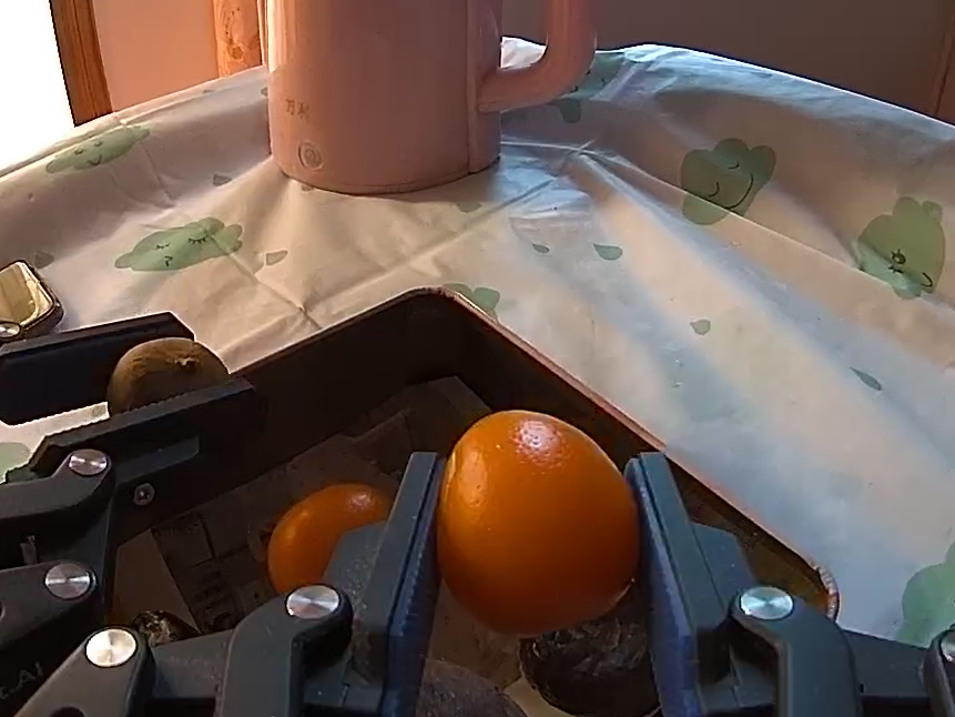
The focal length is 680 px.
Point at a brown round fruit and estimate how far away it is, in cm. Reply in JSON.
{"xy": [161, 372], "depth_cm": 12.9}
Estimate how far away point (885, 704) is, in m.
0.062
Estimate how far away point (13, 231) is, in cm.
29.4
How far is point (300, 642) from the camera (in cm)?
7.0
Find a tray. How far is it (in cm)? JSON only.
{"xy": [569, 386], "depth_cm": 17.5}
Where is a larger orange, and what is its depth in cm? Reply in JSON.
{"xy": [538, 519], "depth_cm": 9.6}
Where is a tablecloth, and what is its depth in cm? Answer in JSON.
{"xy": [913, 331], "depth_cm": 25.5}
